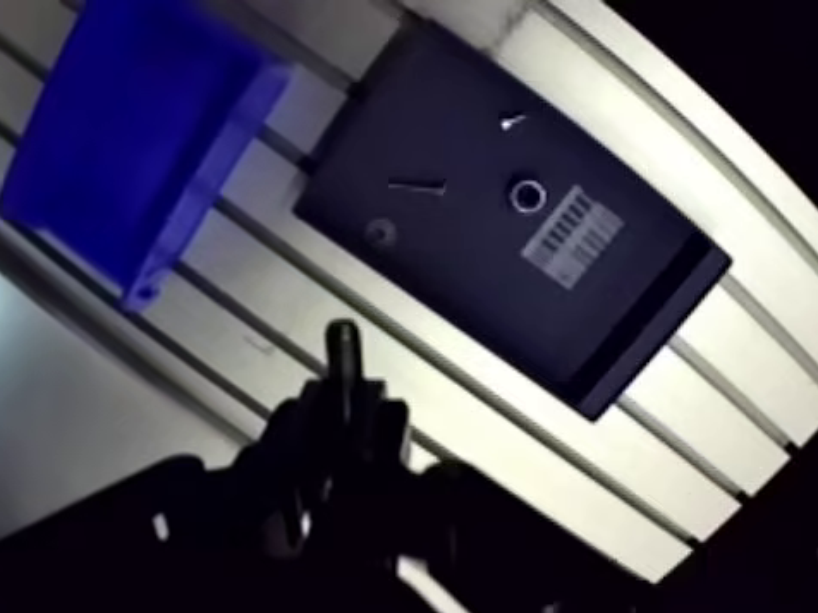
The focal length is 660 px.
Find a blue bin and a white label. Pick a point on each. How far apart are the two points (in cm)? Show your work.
Blue bin: pixel (164, 88), depth: about 33.5 cm
White label: pixel (564, 248), depth: about 36.5 cm
Offset in the image plane: about 25.0 cm
Depth offset = 36.5 - 33.5 = 3.0 cm
Total distance = sqrt(offset in the image plane^2 + depth offset^2) = sqrt(25.0^2 + 3.0^2) = 25.2 cm
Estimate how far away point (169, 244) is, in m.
0.327
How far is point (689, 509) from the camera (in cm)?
43.9
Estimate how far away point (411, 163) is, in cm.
34.8
